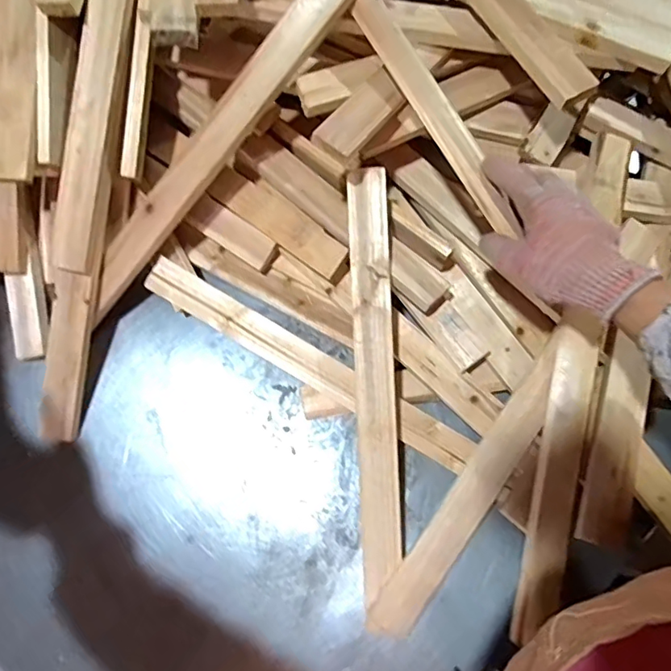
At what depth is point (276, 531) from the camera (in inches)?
22.93

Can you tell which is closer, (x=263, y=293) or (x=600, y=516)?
(x=600, y=516)

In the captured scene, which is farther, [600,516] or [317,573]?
[317,573]

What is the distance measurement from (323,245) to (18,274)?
349 mm

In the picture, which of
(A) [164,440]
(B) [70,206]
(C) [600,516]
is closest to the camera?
(C) [600,516]

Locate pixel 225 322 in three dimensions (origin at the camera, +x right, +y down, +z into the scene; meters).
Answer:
(-0.122, -0.014, 0.589)

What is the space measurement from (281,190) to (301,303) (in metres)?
0.130

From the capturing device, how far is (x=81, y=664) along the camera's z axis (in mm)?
555

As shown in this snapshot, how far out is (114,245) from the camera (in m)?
0.576

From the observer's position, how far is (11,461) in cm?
58.5

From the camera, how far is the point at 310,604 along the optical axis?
1.841 ft

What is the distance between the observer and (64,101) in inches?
21.44

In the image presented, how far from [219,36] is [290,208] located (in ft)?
0.671

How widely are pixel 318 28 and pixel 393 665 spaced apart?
63.6 cm

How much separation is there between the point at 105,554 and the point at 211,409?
0.622 feet

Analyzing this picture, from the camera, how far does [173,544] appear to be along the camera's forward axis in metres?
0.577

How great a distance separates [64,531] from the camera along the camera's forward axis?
0.570m

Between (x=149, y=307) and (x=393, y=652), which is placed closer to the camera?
(x=393, y=652)

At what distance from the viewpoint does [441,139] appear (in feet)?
1.634

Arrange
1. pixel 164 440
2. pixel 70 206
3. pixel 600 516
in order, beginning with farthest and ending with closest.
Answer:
pixel 164 440 > pixel 70 206 > pixel 600 516

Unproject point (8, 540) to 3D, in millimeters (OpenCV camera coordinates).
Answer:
(-364, 229, 590)

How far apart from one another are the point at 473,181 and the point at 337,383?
0.249 meters

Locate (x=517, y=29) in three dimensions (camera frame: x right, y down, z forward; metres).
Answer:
(0.172, -0.289, 0.501)
